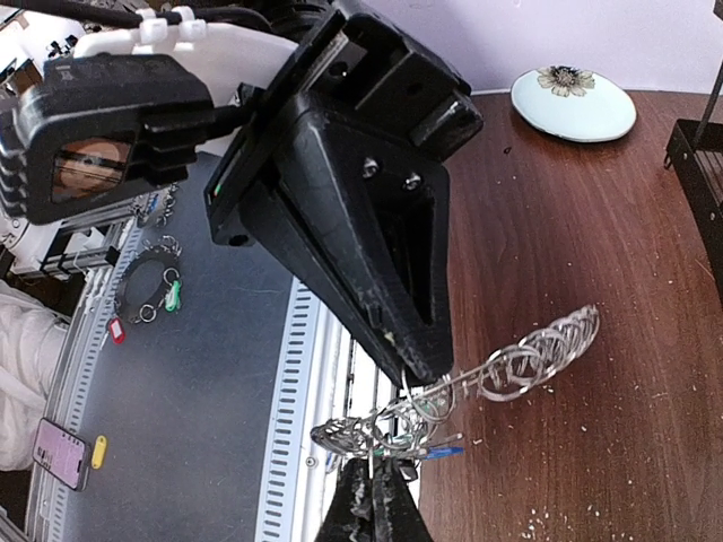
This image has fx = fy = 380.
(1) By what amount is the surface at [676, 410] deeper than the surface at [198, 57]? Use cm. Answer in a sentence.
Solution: The surface at [676, 410] is farther by 18.3 cm.
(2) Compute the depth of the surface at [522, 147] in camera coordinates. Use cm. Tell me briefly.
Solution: Roughly 48.4 cm from the viewpoint.
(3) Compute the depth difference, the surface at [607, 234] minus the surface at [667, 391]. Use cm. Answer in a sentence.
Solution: The surface at [607, 234] is 10.3 cm farther back.
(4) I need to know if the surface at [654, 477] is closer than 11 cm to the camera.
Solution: nope
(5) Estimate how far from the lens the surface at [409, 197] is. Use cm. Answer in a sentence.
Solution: It's roughly 13.0 cm from the lens.
